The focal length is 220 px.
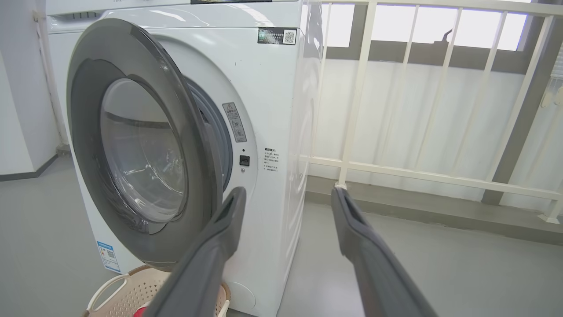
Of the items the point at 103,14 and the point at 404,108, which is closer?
the point at 103,14

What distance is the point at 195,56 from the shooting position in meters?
0.411

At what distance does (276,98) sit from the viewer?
1.264 ft

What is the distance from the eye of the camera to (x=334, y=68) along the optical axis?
1.150 meters

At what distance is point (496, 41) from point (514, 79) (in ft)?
0.678

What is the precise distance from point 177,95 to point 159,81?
0.136 ft

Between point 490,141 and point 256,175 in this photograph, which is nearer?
point 256,175

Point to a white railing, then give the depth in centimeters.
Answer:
[396, 171], 115.7 centimeters

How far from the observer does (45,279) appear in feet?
2.111

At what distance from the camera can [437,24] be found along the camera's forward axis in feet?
3.201

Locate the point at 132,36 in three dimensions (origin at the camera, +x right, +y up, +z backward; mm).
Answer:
(-210, 174, -304)

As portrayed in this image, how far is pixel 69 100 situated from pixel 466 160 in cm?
162.6

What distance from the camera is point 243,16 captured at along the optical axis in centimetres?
36.7

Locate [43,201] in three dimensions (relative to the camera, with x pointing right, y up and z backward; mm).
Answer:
(-1228, -233, -1081)

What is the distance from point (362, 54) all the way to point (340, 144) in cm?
47.7

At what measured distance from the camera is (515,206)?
1187mm

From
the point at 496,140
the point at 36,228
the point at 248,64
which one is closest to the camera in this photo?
the point at 248,64

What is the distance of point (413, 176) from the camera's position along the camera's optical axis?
1147mm
